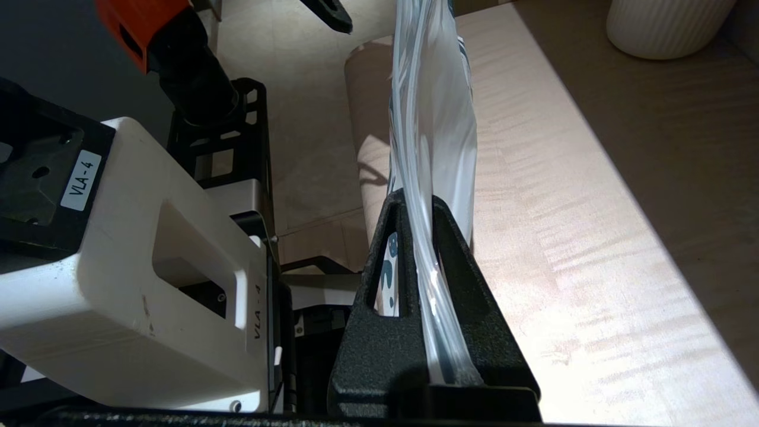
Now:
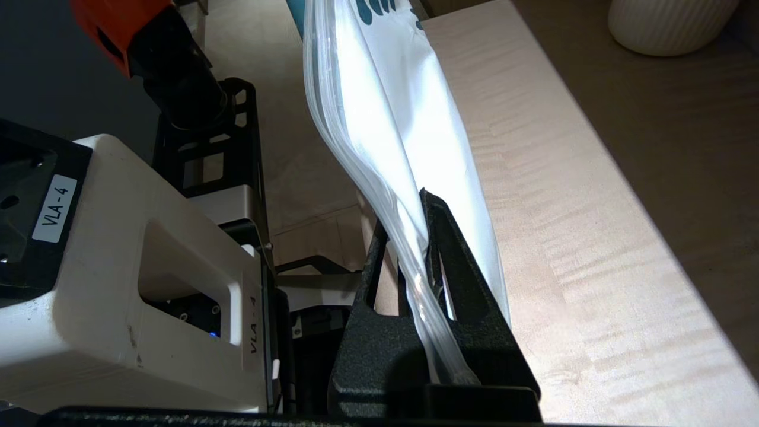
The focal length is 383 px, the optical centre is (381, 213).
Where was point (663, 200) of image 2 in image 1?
[655, 194]
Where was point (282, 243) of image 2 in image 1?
[288, 243]
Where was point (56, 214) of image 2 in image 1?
[81, 186]
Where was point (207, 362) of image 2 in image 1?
[213, 340]
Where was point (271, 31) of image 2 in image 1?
[283, 38]
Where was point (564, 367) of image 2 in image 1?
[555, 349]
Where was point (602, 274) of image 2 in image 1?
[594, 262]
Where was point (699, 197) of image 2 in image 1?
[690, 191]
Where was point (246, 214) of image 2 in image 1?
[254, 207]
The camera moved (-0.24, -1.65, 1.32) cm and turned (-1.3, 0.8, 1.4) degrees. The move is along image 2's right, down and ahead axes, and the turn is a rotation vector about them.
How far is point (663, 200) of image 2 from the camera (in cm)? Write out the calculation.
In image 1: (655, 194)
Lens distortion: small
Corrected for the turn = (655, 194) rotated by (1.3, -0.8, -1.4) degrees = (647, 179)
Parallax in y = 179 − 200 = -21 px
Pixels from centre = 179 − 213 = -34 px
Depth = (focal length × move down − pixels from centre × move ahead) ÷ parallax = (383 × (-1.65) − (-34) × 1.32) ÷ (-21) = (-631.95 − (-44.88)) ÷ (-21) = -587.07 ÷ (-21) = 28.0 cm
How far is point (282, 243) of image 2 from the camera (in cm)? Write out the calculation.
In image 1: (288, 243)
Lens distortion: small
Corrected for the turn = (288, 243) rotated by (1.3, -0.8, -1.4) degrees = (283, 237)
Parallax in y = 237 − 243 = -6 px, too small to triangulate
Depth by eye ≈ 124.1 cm
